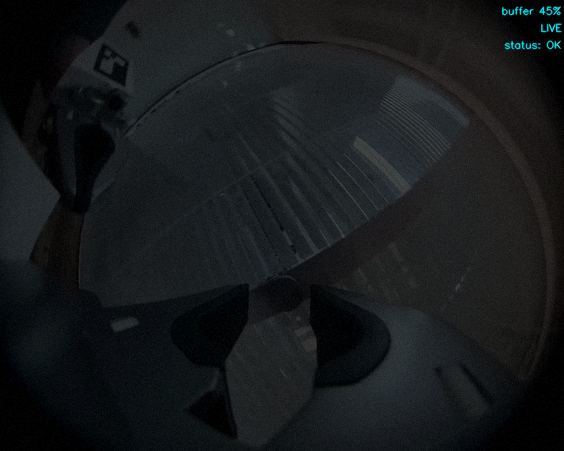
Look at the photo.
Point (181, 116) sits 0.36 metres from the camera.
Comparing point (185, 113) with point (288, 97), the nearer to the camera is point (288, 97).
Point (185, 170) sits 0.25 metres from the camera.
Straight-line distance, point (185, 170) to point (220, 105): 0.29 metres.
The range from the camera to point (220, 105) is 0.34 metres.
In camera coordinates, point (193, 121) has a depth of 0.33 metres.
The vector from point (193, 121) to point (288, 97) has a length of 0.31 metres.
